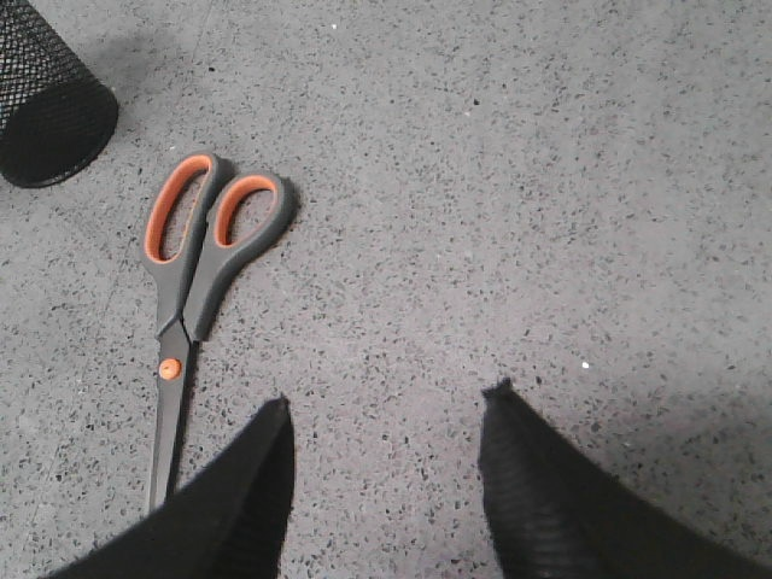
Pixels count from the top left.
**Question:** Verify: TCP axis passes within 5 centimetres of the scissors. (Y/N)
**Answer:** N

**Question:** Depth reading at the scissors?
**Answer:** 29.1 centimetres

